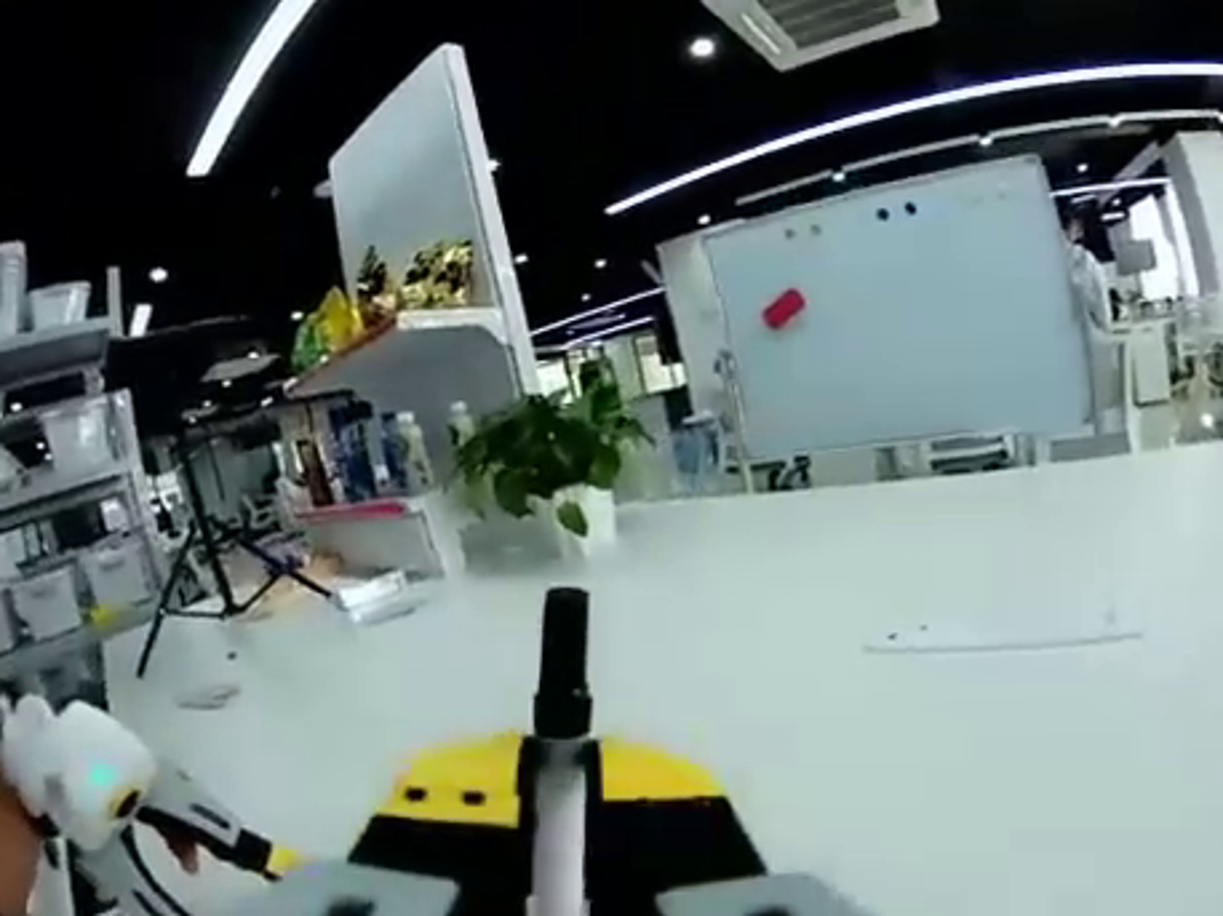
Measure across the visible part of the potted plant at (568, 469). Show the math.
Real span ~ 31.1 cm
Endpoints: (496, 507), (643, 430)
Span in the image = sqrt((643 - 496)**2 + (507 - 430)**2) = 166 px
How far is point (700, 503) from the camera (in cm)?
116.3
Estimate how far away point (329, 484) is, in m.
1.46
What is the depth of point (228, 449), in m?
5.67
